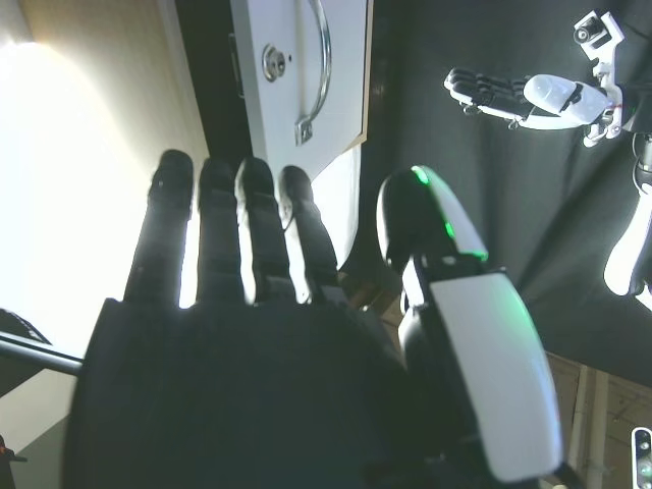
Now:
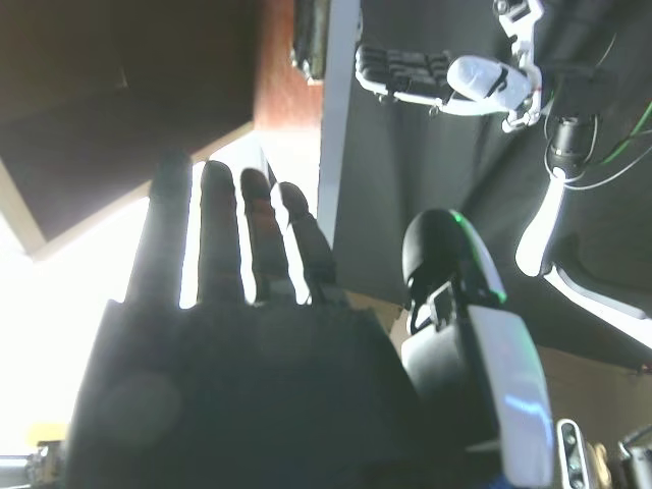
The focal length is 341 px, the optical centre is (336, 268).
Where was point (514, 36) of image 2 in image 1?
[596, 59]
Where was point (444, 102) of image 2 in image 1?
[524, 117]
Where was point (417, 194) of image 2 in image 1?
[501, 210]
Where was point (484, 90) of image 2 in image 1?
[559, 103]
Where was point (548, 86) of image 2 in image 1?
[629, 103]
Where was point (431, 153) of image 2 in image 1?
[517, 170]
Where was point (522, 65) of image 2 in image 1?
[603, 85]
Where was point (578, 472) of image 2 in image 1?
[648, 475]
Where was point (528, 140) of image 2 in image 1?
[619, 159]
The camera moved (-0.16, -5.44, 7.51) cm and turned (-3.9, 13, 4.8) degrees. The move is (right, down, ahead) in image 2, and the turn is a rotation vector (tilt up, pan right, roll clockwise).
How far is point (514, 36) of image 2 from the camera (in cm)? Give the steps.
Same point in image 1: (596, 59)
Lens distortion: too large to triangulate
Depth by eye ≈ 43.8 cm
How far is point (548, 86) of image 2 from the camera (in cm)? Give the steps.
Same point in image 1: (629, 103)
Lens distortion: too large to triangulate
Depth by eye ≈ 41.8 cm
